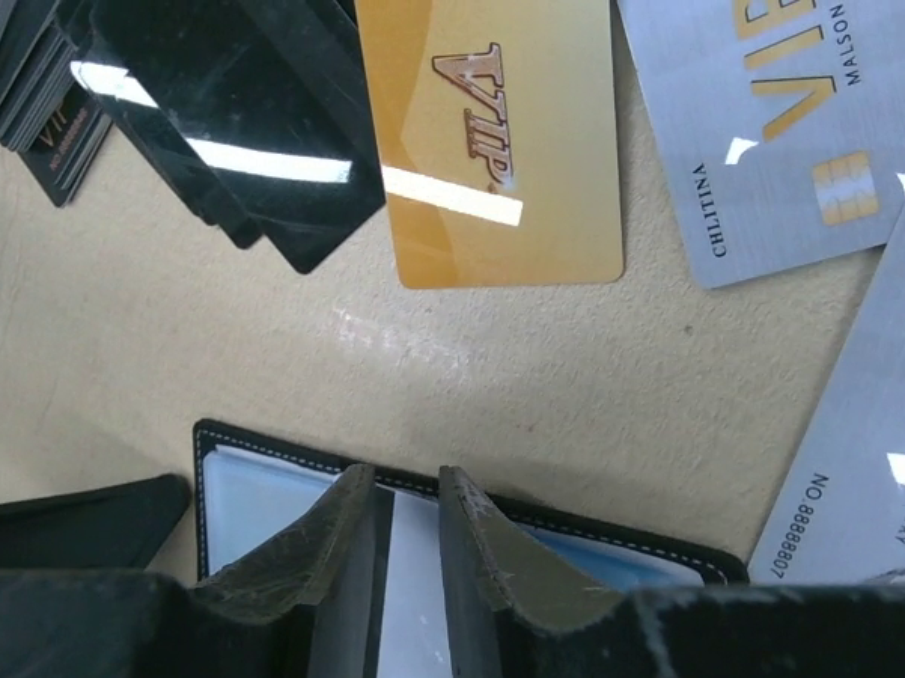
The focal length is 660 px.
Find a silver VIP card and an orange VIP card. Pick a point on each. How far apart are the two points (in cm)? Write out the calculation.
Silver VIP card: pixel (819, 98), depth ≈ 11.2 cm
Orange VIP card: pixel (487, 71), depth ≈ 13.5 cm
Offset across the image ≈ 5.7 cm
Depth offset = 13.5 - 11.2 = 2.3 cm
Total distance = sqrt(offset across the image^2 + depth offset^2) = sqrt(5.7^2 + 2.3^2) = 6.1 cm
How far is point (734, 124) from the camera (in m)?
0.119
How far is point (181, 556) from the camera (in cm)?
22.6
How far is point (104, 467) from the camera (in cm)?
23.6
